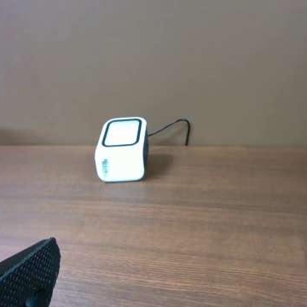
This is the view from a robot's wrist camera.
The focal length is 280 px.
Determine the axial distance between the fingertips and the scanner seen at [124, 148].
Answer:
About 39 centimeters.
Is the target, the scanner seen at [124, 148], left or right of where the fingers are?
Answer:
Left.
